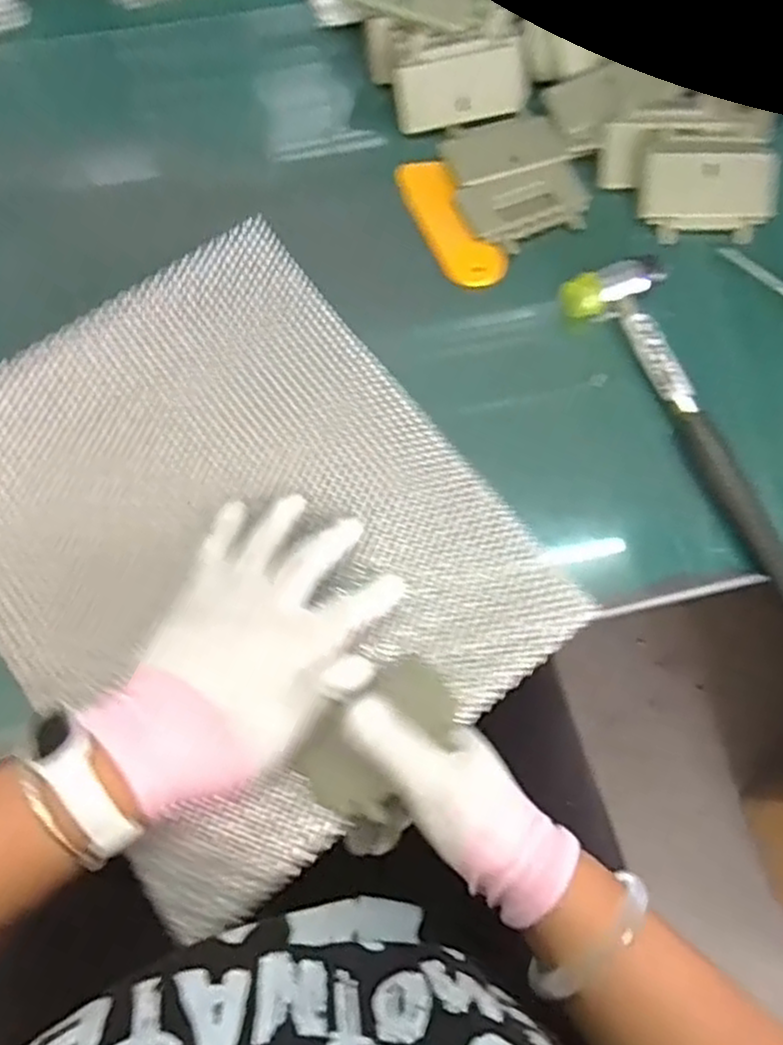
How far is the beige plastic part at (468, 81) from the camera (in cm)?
52.9
